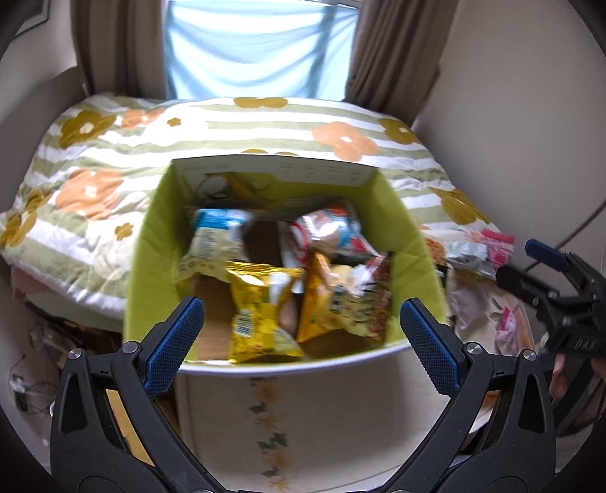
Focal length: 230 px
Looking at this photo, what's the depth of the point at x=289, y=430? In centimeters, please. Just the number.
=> 23.0
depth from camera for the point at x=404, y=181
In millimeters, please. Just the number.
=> 908
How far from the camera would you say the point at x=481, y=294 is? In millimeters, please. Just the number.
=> 363
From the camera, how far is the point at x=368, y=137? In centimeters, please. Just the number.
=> 106.8
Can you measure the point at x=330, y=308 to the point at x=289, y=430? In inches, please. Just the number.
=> 7.3
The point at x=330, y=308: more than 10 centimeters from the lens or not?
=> Yes
